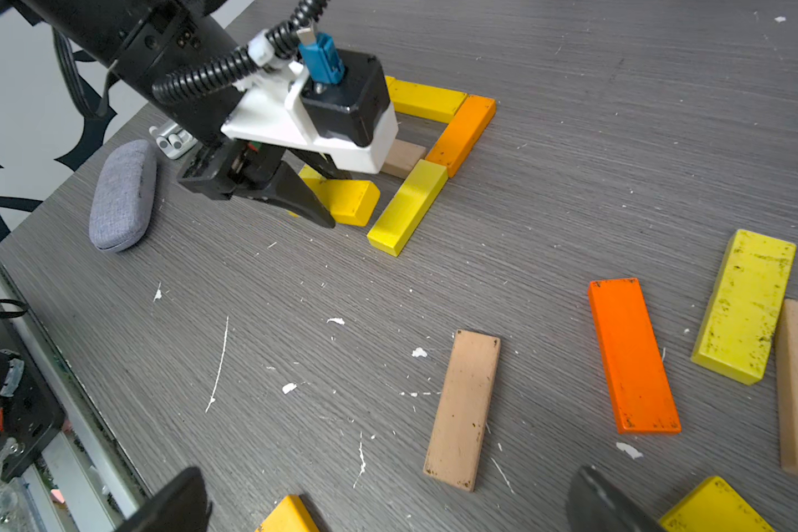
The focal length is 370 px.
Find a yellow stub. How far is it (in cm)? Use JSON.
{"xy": [733, 343], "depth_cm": 21.1}
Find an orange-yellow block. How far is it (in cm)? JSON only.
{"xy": [644, 405], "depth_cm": 21.0}
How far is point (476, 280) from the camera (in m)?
0.29
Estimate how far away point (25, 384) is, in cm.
36.4
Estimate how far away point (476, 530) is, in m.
0.22
